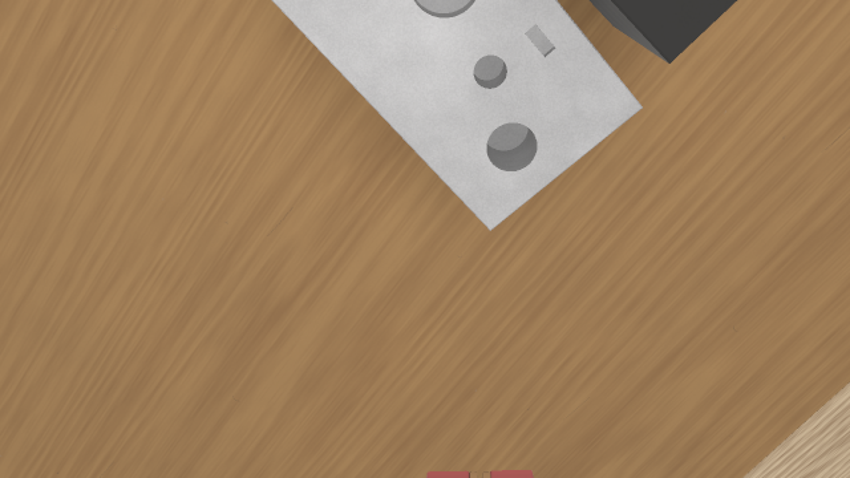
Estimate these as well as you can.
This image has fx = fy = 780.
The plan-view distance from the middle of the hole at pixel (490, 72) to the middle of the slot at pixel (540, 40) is 0.021 m.
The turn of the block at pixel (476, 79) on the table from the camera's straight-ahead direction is 41 degrees.
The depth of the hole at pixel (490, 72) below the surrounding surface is 0.014 m.
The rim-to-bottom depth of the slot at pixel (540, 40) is 0.004 m.
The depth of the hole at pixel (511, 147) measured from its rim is 0.027 m.
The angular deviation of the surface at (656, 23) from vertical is 90 degrees.
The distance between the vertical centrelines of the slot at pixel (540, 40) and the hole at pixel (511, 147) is 0.041 m.
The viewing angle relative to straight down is 24 degrees.
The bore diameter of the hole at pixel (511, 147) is 0.019 m.
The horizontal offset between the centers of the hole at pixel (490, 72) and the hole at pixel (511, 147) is 0.030 m.
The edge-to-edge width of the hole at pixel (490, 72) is 0.012 m.
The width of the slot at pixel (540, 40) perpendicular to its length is 0.005 m.
